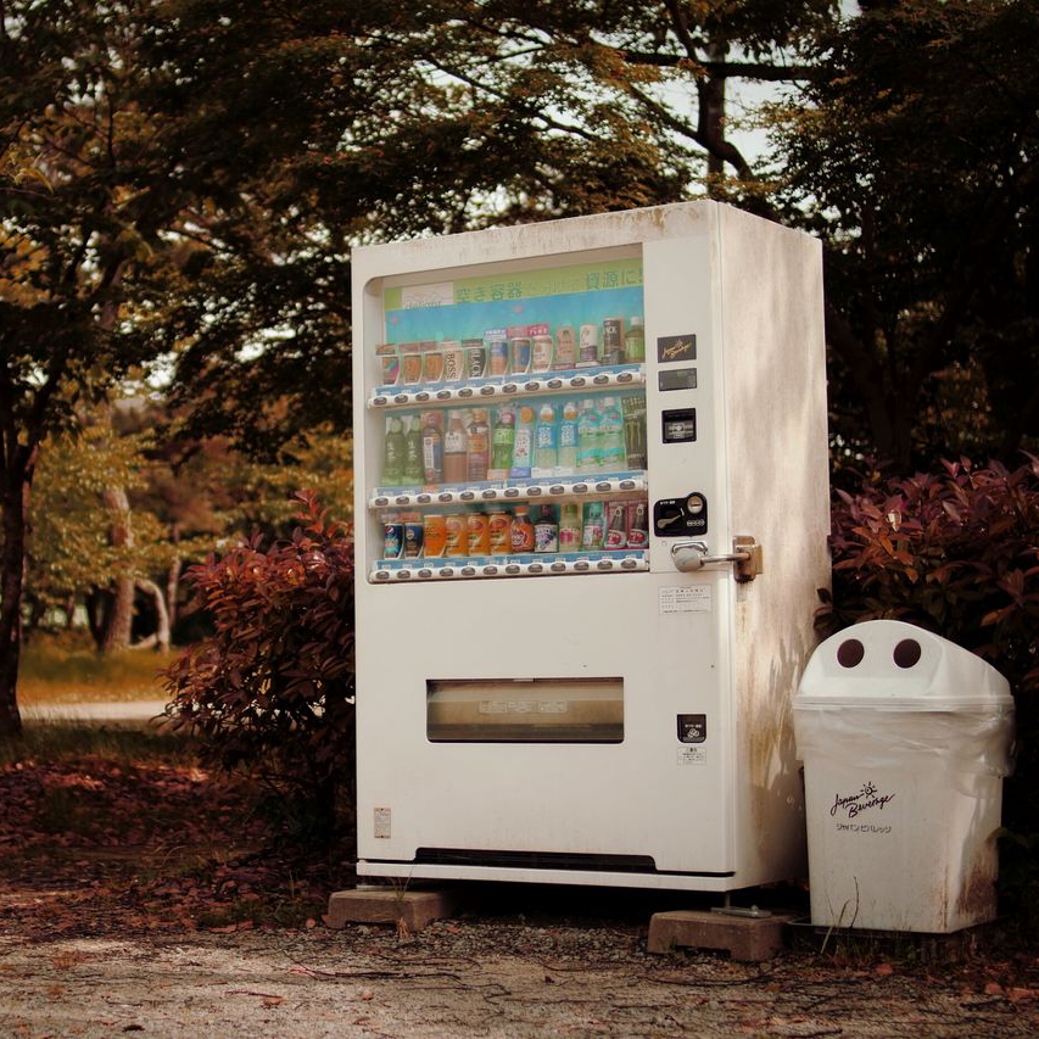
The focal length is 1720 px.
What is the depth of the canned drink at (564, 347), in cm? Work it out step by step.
Endpoints: (566, 324), (564, 370)
Actual size ≈ 20.4 cm
Size in pixels = √((566 − 564)² + (370 − 324)²) = 46 px
Distance = focal length × actual size ÷ size in pixels = 1720 × 20.4 ÷ 46 = 762.8 cm
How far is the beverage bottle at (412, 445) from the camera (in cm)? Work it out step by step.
Endpoints: (413, 414), (413, 486)
Actual size ≈ 33.7 cm
Size in pixels = 486 − 414 = 72 px
Distance = focal length × actual size ÷ size in pixels = 1720 × 33.7 ÷ 72 = 805.1 cm
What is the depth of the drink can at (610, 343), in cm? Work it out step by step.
Endpoints: (613, 316), (611, 365)
Actual size ≈ 21.3 cm
Size in pixels = √((613 − 611)² + (365 − 316)²) = 49 px
Distance = focal length × actual size ÷ size in pixels = 1720 × 21.3 ÷ 49 = 747.7 cm
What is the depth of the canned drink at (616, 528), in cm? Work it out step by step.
Endpoints: (616, 500), (614, 549)
Actual size ≈ 21.5 cm
Size in pixels = √((616 − 614)² + (549 − 500)²) = 49 px
Distance = focal length × actual size ÷ size in pixels = 1720 × 21.5 ÷ 49 = 754.7 cm
